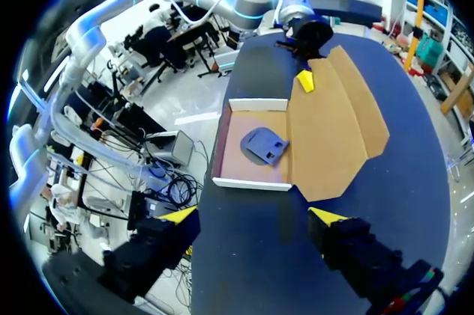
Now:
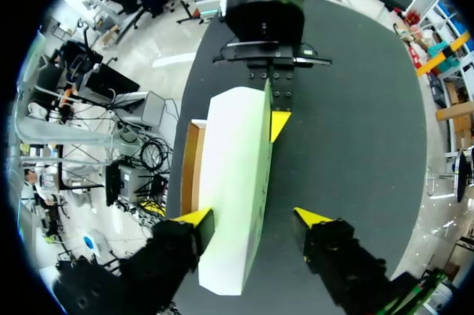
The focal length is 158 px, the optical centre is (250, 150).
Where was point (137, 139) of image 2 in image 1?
[166, 175]
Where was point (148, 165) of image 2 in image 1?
[175, 201]
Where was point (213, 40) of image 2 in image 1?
[242, 67]
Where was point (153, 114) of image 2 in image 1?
[182, 152]
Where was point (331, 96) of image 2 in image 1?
hidden
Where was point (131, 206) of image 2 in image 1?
hidden
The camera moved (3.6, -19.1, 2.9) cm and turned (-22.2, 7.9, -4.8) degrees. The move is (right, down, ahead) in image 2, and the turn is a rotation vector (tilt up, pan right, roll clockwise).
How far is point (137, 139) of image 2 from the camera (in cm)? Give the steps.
Match in image 1: (166, 175)
Lens distortion: too large to triangulate
Depth by eye ≈ 97.9 cm
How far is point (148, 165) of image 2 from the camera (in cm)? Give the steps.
Match in image 1: (175, 201)
Lens distortion: too large to triangulate
Depth by eye ≈ 100.4 cm
